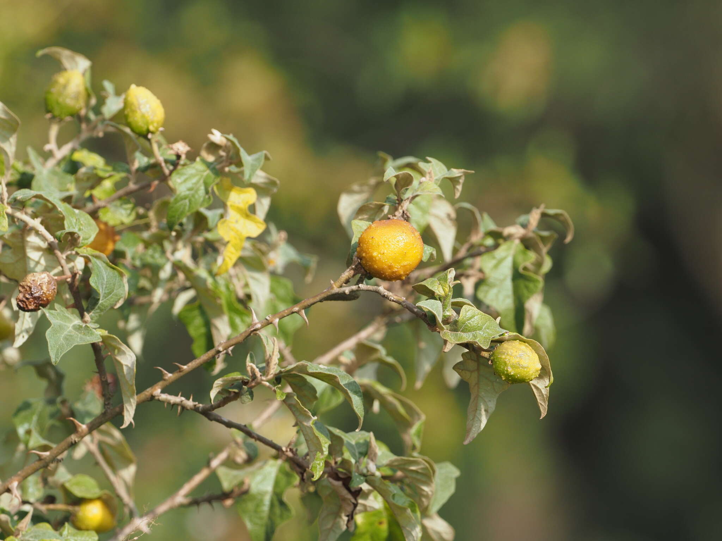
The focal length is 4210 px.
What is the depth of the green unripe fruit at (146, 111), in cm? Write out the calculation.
Endpoints: (144, 87), (144, 136)
Actual size ≈ 2.9 cm
Size in the image = 136 - 87 = 49 px
Distance from the camera = focal length * actual size / size in the image = 4210 * 2.9 / 49 = 249.2 cm
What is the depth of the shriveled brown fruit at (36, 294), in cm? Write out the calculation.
Endpoints: (18, 291), (57, 291)
Actual size ≈ 2.2 cm
Size in the image = 57 - 18 = 39 px
Distance from the camera = focal length * actual size / size in the image = 4210 * 2.2 / 39 = 237.5 cm
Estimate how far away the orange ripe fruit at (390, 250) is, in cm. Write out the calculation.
Endpoints: (356, 249), (423, 249)
Actual size ≈ 3.7 cm
Size in the image = 423 - 356 = 67 px
Distance from the camera = focal length * actual size / size in the image = 4210 * 3.7 / 67 = 232.5 cm
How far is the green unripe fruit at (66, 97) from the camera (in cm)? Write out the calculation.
Endpoints: (66, 69), (66, 118)
Actual size ≈ 2.9 cm
Size in the image = 118 - 69 = 49 px
Distance from the camera = focal length * actual size / size in the image = 4210 * 2.9 / 49 = 249.2 cm
